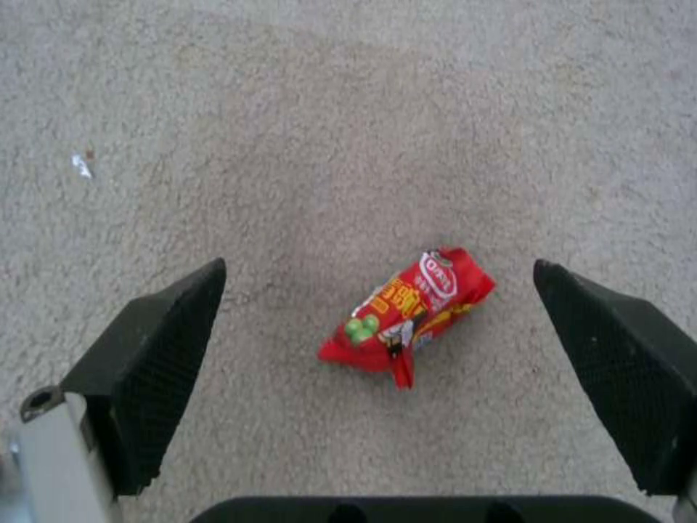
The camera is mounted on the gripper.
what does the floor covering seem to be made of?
it looks like a short, fuzzy carpet fabric.
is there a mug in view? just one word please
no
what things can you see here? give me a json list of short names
["red snack packet", "carpet", "small shiny scrap", "black gripper fingers"]
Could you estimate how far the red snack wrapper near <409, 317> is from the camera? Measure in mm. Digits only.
156
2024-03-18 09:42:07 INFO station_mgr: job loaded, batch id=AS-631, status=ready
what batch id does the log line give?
it's AS-631
